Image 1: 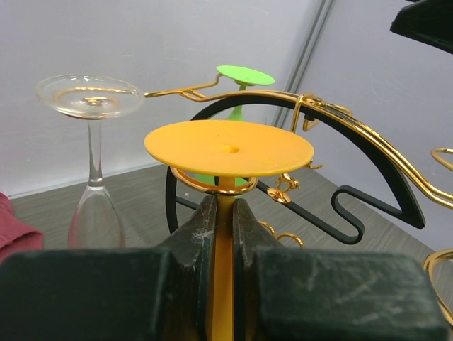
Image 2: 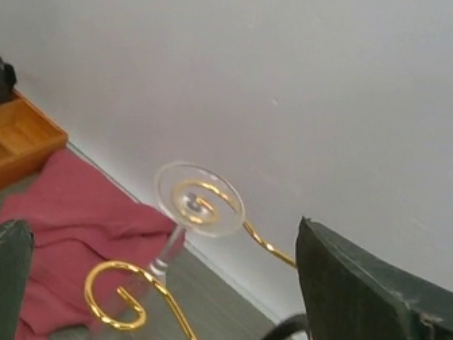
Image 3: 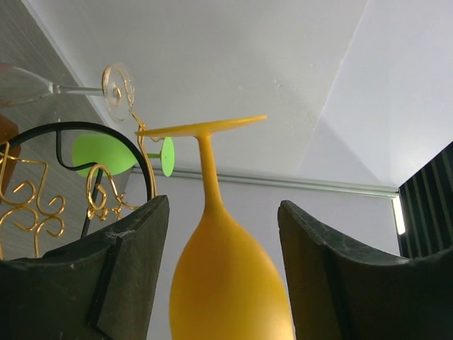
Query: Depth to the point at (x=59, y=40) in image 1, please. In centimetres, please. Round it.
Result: 38
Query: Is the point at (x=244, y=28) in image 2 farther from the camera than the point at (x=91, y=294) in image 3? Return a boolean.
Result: true
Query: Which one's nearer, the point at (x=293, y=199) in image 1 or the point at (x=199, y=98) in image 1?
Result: point at (x=199, y=98) in image 1
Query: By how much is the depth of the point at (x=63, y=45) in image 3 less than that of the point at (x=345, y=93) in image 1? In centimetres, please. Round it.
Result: 15
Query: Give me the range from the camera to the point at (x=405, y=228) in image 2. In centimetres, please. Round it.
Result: 59
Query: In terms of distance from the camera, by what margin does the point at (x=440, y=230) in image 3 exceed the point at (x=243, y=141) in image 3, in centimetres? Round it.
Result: 150
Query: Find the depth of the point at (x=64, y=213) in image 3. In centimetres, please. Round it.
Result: 63
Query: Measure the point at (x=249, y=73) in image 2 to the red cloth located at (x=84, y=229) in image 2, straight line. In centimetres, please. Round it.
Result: 26
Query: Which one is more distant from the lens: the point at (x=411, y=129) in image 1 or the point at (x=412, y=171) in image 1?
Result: point at (x=411, y=129) in image 1
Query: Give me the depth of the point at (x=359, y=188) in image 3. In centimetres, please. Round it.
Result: 97
